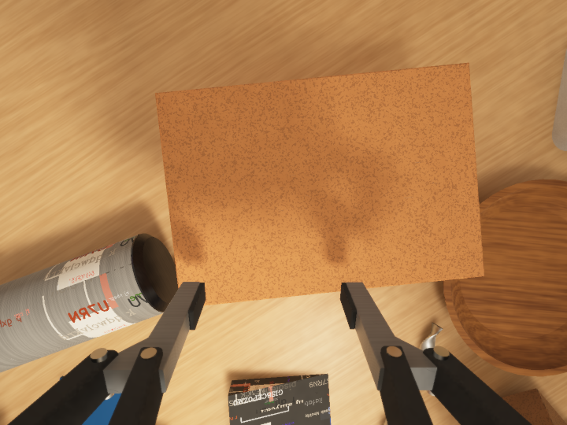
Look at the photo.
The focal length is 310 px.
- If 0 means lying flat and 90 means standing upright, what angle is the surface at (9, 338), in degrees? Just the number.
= 10
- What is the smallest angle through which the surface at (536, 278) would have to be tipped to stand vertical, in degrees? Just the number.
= 90
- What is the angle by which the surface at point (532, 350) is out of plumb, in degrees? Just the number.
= 51
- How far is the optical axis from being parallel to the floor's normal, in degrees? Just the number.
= 3
